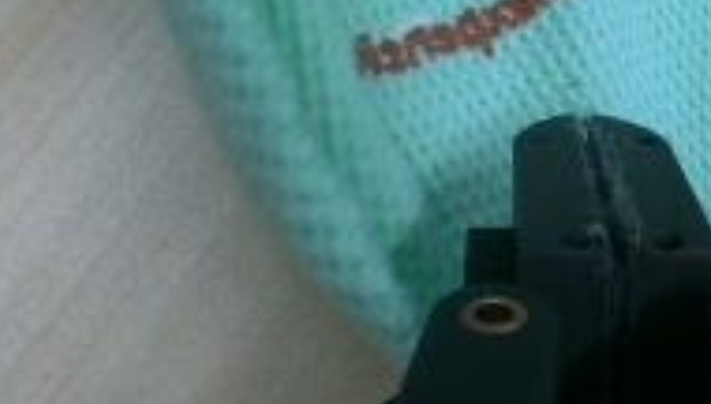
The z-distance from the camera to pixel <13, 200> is 11.2 centimeters.
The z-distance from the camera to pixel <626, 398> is 7.6 centimeters.
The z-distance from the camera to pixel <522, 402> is 6.0 centimeters.
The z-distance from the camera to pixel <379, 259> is 9.0 centimeters.
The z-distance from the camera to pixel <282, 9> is 9.7 centimeters.
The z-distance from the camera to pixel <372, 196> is 9.3 centimeters.
